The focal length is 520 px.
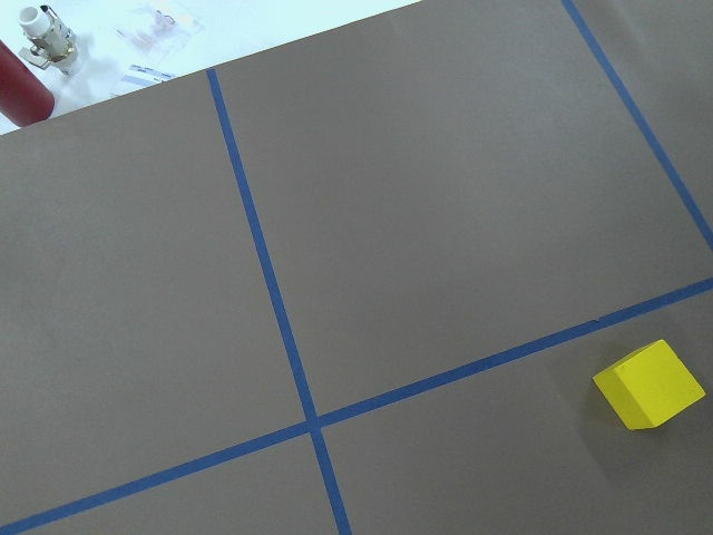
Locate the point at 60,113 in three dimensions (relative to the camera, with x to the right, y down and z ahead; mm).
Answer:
(-373, -197, 650)

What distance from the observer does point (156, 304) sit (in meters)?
0.494

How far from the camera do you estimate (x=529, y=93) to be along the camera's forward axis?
54.2 cm

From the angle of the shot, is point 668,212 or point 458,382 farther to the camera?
point 668,212

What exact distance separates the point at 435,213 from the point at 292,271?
0.150 meters

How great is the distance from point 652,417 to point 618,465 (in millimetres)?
63

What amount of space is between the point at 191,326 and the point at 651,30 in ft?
1.876

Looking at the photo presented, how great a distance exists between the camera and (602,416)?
439 mm

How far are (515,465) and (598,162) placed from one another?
302 millimetres

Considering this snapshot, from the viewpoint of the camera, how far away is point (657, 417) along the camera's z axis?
38.9 cm

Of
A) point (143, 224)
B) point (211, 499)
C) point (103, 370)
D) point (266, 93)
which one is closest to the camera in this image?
point (211, 499)

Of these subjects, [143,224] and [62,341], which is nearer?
[62,341]

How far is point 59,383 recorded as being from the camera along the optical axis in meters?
0.475

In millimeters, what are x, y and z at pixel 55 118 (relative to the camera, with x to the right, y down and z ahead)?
(-332, -166, 568)

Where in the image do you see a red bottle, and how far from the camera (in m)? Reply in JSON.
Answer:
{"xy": [19, 89], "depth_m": 0.601}

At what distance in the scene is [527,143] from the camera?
0.524 metres

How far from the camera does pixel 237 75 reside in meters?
0.572

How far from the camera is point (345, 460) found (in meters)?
0.440

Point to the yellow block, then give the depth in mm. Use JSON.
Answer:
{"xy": [651, 383], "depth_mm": 398}
